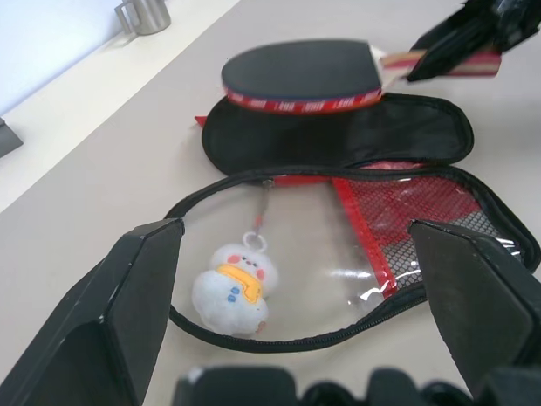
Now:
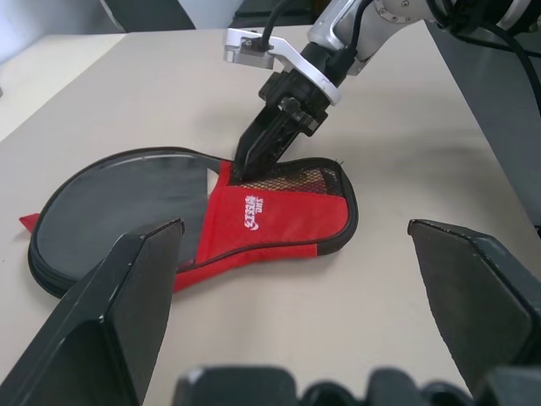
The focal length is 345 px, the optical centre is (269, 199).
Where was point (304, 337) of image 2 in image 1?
hidden
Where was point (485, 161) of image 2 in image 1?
out of view
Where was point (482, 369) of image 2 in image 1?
on the gripper
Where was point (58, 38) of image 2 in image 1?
out of view
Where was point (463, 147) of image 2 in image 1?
out of view
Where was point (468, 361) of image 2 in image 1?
on the gripper
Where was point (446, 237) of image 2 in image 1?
on the gripper
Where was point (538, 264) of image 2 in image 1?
out of view
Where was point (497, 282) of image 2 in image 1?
on the gripper
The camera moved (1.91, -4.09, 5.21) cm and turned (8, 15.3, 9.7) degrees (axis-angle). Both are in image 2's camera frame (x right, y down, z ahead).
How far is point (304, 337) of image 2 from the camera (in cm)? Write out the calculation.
In image 1: hidden, so can't triangulate
Depth by eye ≈ 21.9 cm
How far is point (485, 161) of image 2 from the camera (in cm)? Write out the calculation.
In image 1: out of view, so can't triangulate
Depth by eye ≈ 32.9 cm
